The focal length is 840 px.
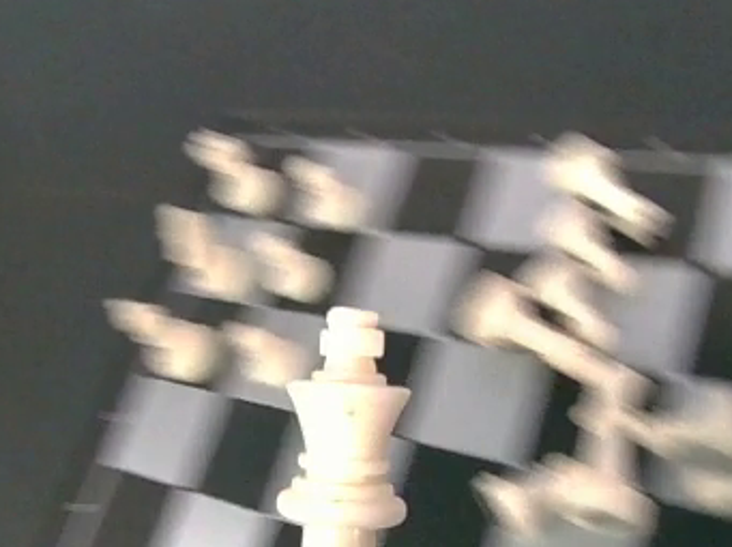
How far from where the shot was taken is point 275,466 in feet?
0.79

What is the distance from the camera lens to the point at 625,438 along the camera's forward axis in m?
0.20

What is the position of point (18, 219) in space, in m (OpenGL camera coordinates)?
(-0.154, 0.024, -0.364)

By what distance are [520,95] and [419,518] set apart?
0.15 meters

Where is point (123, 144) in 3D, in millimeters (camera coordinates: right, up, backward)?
(-105, 55, -360)

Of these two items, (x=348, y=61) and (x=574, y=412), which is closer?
(x=574, y=412)

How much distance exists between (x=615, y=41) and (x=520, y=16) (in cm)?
3.7

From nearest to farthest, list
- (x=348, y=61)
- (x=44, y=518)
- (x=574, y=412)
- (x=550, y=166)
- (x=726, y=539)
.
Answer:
(x=726, y=539) < (x=574, y=412) < (x=550, y=166) < (x=44, y=518) < (x=348, y=61)

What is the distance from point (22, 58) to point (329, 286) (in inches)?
9.94

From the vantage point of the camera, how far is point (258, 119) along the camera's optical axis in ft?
1.04

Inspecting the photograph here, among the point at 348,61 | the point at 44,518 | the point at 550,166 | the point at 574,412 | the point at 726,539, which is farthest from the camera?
the point at 348,61

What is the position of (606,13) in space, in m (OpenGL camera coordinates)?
(0.081, 0.087, -0.298)

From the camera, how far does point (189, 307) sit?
0.28 metres

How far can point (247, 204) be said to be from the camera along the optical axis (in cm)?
28.9

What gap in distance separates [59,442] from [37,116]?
0.17 m

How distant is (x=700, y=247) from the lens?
0.753 ft

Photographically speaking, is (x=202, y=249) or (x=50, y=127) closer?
(x=202, y=249)

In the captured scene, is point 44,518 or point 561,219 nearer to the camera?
point 561,219

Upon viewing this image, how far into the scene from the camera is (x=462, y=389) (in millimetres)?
233

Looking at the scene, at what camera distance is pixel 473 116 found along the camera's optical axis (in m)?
0.30

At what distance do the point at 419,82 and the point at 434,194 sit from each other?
0.06 metres

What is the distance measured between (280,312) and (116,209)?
113mm

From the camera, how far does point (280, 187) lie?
0.961 feet
